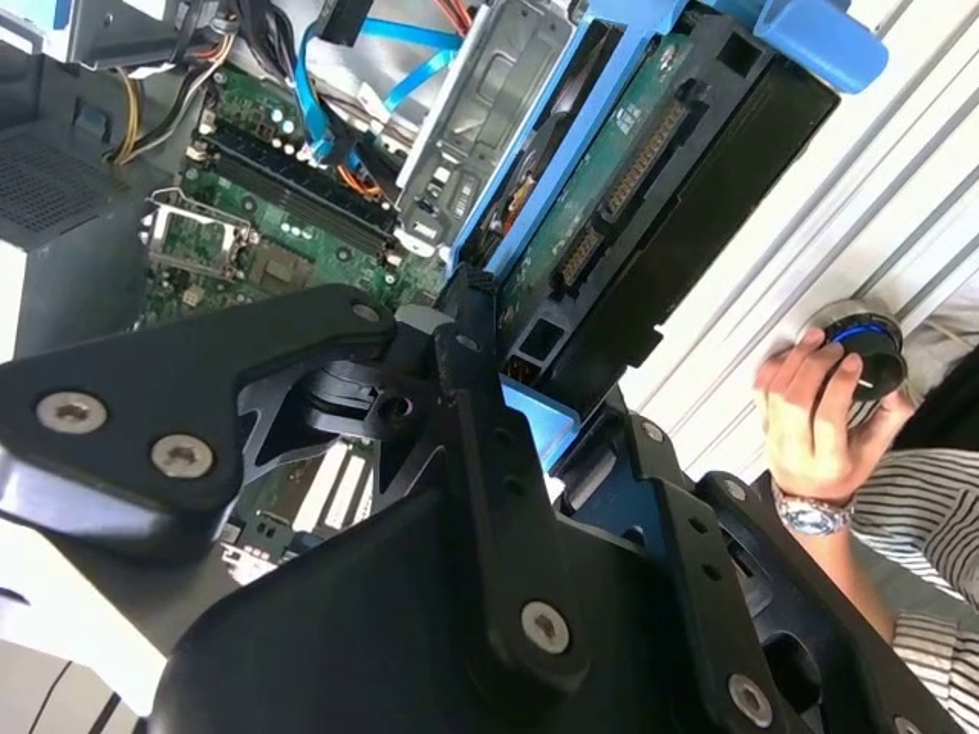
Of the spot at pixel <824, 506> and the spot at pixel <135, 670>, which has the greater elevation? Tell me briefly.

The one that's higher is the spot at pixel <135, 670>.

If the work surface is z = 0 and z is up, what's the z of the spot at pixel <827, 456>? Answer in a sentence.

Relative to the work surface, the height of the spot at pixel <827, 456> is 73 mm.

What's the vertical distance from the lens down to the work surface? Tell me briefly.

The lens's height over the work surface is 432 mm.

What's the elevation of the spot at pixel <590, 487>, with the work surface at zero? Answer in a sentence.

Measured up from the work surface, the spot at pixel <590, 487> is at 337 mm.

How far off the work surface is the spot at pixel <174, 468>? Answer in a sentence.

Relative to the work surface, the height of the spot at pixel <174, 468> is 385 mm.

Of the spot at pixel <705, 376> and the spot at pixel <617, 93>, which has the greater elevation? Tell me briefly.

The one that's higher is the spot at pixel <617, 93>.

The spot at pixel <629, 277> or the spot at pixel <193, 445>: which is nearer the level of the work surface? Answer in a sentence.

Of the spot at pixel <629, 277> and the spot at pixel <193, 445>, the spot at pixel <629, 277> is lower.

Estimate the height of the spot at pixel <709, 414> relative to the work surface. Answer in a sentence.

Relative to the work surface, the height of the spot at pixel <709, 414> is 0 mm.

